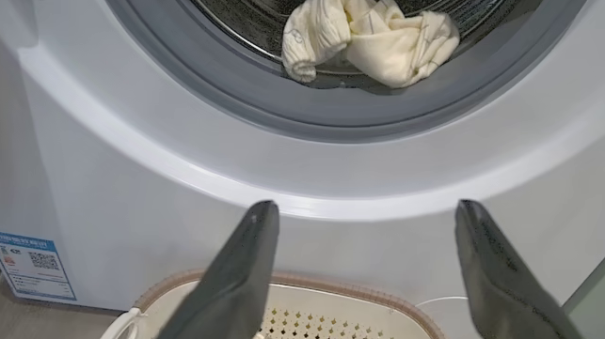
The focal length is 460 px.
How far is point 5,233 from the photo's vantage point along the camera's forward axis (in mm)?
480

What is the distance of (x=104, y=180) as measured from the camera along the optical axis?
0.405 meters

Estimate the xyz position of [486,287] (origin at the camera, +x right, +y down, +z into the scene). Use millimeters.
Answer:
(33, 21, 79)

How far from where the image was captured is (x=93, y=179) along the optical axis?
40.7 centimetres

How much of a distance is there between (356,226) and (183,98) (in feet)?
0.588

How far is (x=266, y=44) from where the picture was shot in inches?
15.60

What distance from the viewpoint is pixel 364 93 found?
1.223ft

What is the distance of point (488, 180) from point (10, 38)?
1.190ft

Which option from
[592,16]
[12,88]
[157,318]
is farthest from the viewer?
[157,318]

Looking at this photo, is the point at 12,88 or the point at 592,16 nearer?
the point at 592,16

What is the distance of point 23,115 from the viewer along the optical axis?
367 millimetres

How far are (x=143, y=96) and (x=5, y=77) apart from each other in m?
0.090

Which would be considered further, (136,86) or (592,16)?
(136,86)

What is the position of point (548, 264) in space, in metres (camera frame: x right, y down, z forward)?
(0.235, 0.093, 0.420)

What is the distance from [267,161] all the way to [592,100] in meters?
0.257

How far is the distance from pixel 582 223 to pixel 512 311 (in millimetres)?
370

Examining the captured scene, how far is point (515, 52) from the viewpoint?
0.966 ft

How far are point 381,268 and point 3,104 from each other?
13.35 inches

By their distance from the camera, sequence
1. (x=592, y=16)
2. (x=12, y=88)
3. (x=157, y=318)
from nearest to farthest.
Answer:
(x=592, y=16)
(x=12, y=88)
(x=157, y=318)

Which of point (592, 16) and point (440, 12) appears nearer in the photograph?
point (592, 16)

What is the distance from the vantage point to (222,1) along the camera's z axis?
0.389m

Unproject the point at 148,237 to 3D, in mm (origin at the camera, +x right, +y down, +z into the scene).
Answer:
(-140, 63, 452)

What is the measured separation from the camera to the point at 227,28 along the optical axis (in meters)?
0.388
